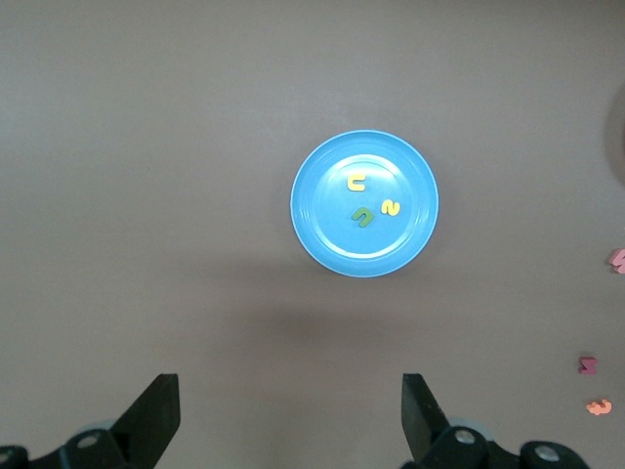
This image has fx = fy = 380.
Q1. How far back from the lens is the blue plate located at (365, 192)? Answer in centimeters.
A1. Depth: 52.3cm.

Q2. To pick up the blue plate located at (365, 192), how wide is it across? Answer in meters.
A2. Maybe 0.196m.

